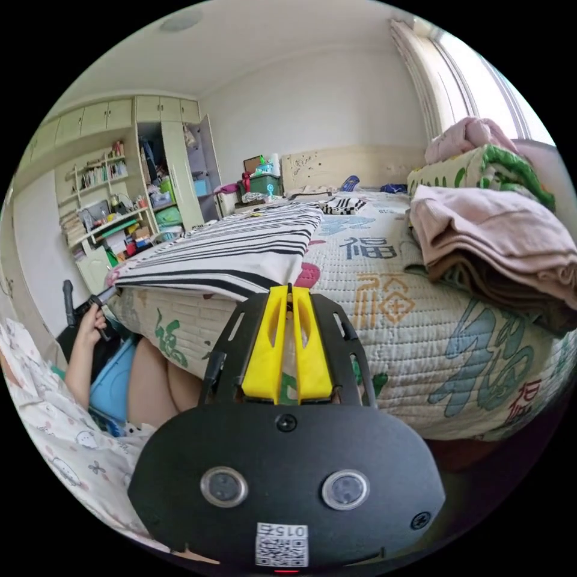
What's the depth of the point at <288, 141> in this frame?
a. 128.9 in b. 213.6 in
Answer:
a
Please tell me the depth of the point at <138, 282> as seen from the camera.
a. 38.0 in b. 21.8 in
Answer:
b
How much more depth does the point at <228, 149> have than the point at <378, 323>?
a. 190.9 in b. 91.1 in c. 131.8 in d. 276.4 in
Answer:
c
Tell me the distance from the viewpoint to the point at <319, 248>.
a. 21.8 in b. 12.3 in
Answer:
a
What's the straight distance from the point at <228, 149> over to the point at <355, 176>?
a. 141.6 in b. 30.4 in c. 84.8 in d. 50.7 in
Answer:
a
